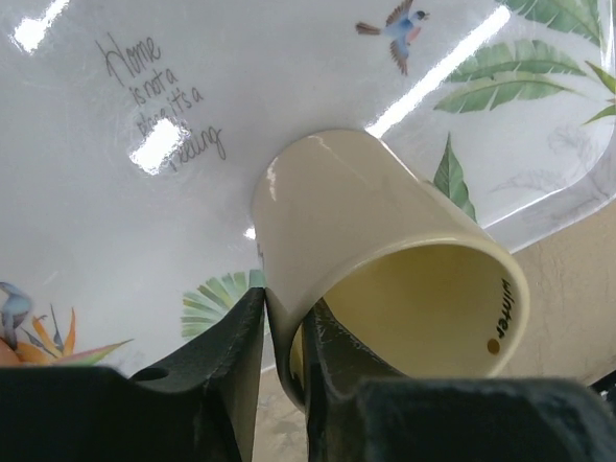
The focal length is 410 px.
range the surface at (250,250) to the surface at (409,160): 4 in.
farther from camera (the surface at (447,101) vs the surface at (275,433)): The surface at (275,433).
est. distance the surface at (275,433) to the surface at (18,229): 8 in.
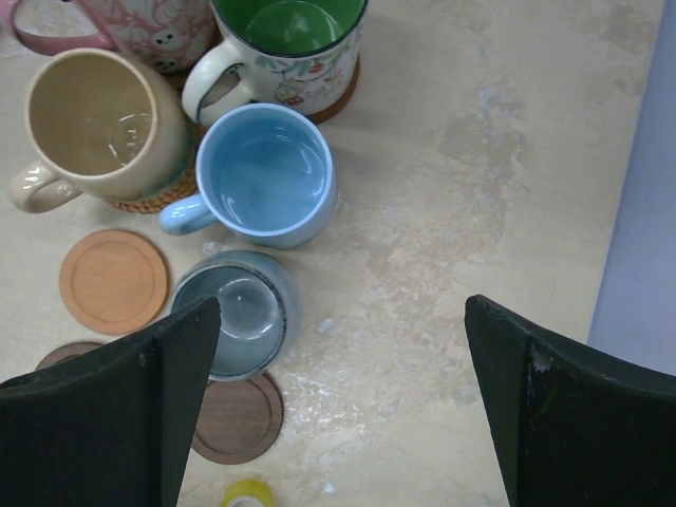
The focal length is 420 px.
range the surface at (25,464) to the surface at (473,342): 5 in.
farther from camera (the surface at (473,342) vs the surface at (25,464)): The surface at (473,342).
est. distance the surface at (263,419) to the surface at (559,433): 13 in.
